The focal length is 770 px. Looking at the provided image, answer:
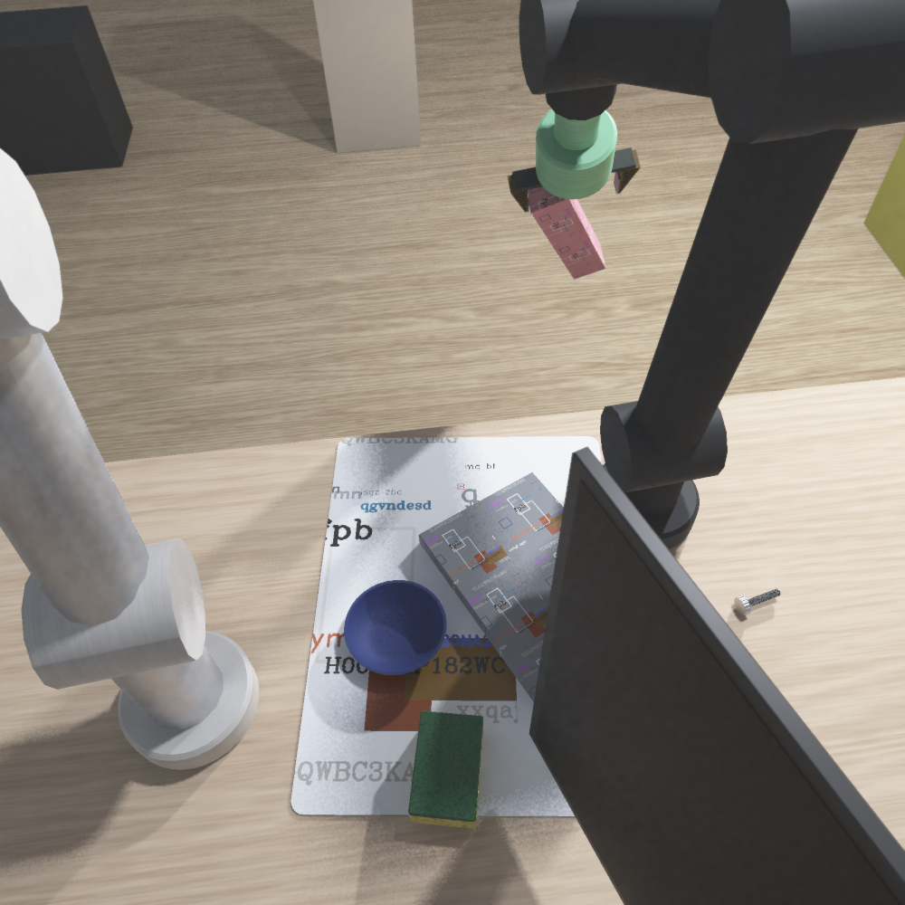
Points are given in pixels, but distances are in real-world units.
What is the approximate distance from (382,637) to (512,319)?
1.559 meters

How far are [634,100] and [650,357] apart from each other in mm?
1371

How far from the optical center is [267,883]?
0.642 meters

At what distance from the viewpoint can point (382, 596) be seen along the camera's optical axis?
0.786 m

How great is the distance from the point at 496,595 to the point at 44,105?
259.1 cm

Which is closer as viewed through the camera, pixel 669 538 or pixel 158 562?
pixel 158 562

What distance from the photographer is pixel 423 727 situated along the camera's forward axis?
0.686 meters

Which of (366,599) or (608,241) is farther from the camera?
(608,241)

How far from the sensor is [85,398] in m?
2.056

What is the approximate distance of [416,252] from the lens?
7.867 ft

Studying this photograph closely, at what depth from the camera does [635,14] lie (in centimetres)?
53.7

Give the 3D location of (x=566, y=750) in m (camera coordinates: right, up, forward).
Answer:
(0.078, -0.205, 0.530)

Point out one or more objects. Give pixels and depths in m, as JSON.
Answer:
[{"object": "box", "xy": [567, 232], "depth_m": 0.940}, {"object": "bowl", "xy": [395, 627], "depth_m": 0.775}]

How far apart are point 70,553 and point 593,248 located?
2.395 ft

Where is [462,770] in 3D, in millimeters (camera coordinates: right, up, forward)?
(8, -273, 662)

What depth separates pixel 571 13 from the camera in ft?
2.037

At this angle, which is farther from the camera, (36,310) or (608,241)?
(608,241)

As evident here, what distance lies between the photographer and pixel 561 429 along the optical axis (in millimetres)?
935
